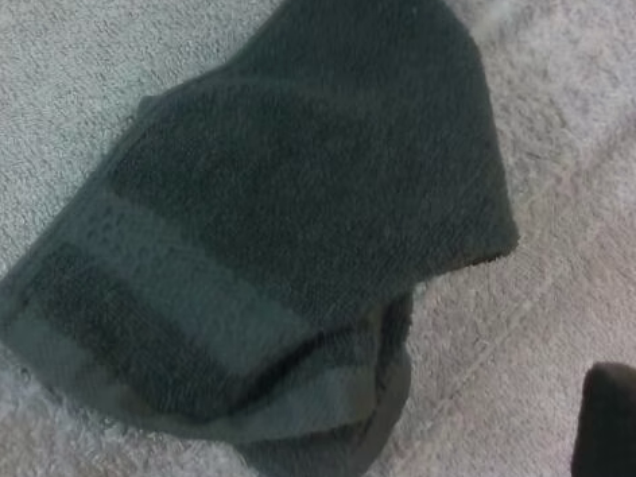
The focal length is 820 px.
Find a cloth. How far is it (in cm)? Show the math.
Location: (209, 294)
Endpoints: (145, 104), (407, 316)
Apparent span = √((407 - 145)² + (316 - 104)²) = 337 px
Actual span ≈ 13.4 cm
Depth = focal length × actual span / apparent span = 820 × 13.4 / 337 = 32.6 cm
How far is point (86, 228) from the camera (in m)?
0.309
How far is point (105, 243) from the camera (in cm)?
30.7
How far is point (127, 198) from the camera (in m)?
0.314
